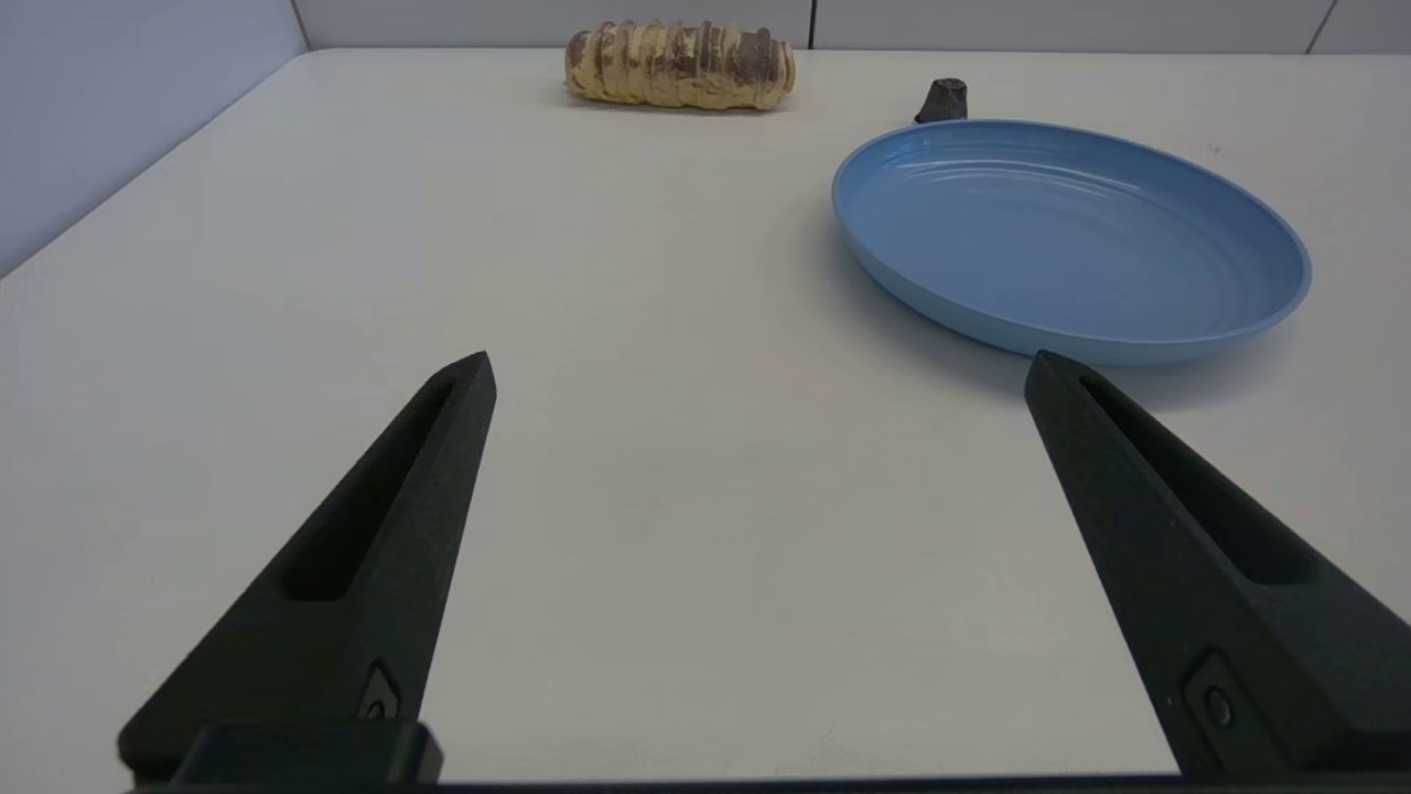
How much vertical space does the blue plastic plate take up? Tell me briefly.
It's 27 mm tall.

